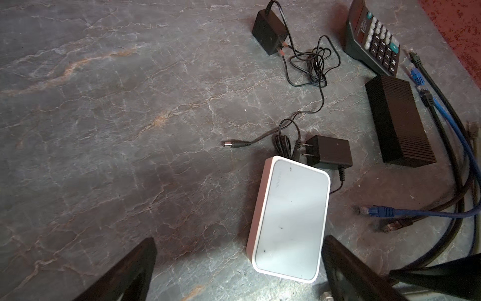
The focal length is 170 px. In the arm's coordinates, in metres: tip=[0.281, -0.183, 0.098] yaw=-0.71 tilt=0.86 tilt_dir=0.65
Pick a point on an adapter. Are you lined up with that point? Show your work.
Adapter: at (269, 30)
Where the gripper would land if it went straight down: (216, 235)
Error right in the image ≈ 0.066 m
Error up in the image ≈ 0.258 m
Image right, in the arm's axes = (cos(yaw), sin(yaw)) = (cos(-0.71), sin(-0.71)) = (0.758, -0.652)
Image up, in the arm's axes = (-sin(yaw), cos(yaw)) = (0.652, 0.758)
Move = error right × image right + error up × image up = 0.066 × (0.758, -0.652) + 0.258 × (0.652, 0.758) = (0.218, 0.153) m
Goal = tip + move = (0.281, -0.183) + (0.218, 0.153) = (0.499, -0.030) m
Length of the move = √(0.218² + 0.153²) = 0.266 m
Lined up (within 0.02 m)? 0.266 ≥ 0.02, so no
